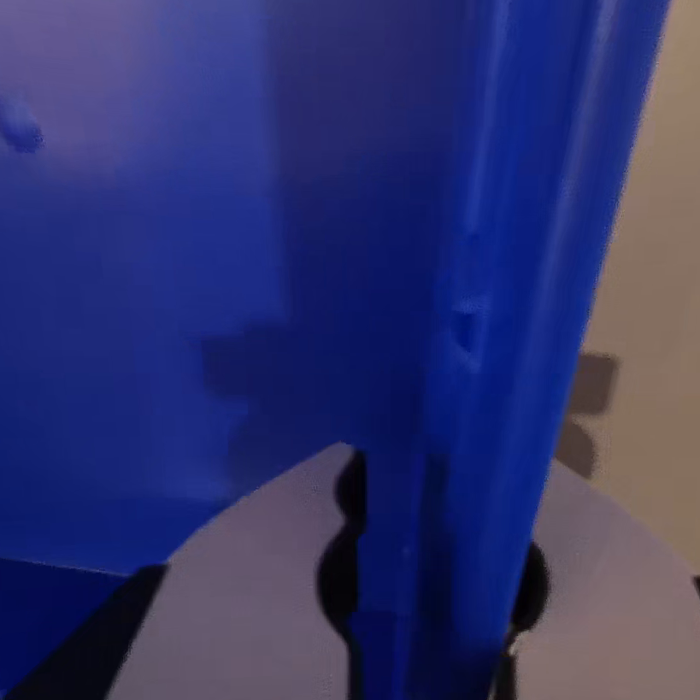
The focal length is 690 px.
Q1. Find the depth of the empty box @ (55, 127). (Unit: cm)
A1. 17.0 centimetres

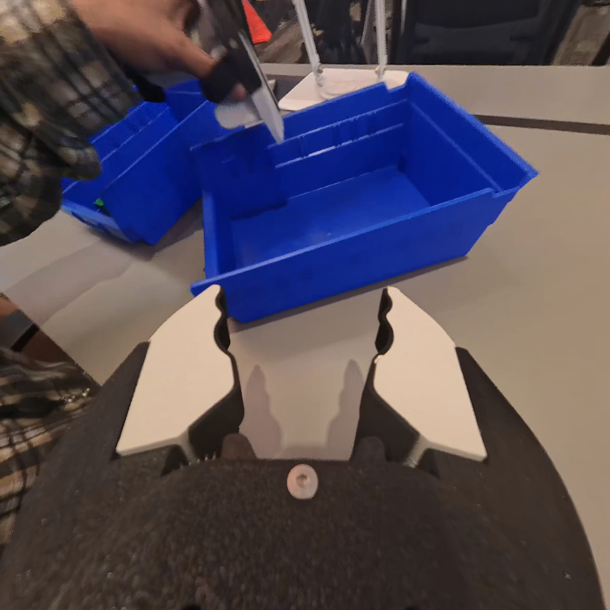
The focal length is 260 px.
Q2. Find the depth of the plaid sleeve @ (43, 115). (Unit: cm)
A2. 21.9 centimetres

